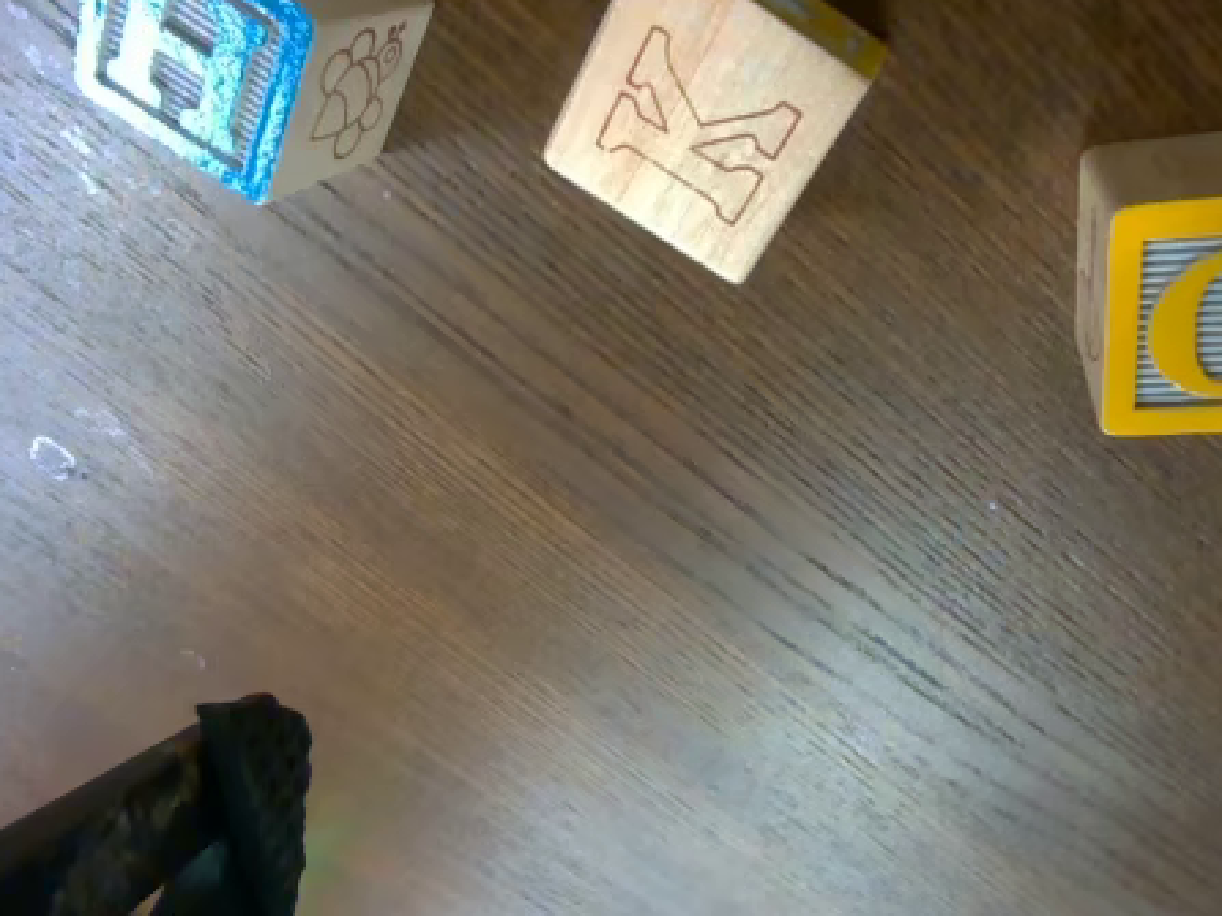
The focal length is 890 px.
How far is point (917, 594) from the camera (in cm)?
17.1
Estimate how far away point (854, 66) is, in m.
0.103
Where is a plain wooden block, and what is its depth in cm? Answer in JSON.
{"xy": [709, 99], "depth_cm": 10.5}
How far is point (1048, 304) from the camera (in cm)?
13.8
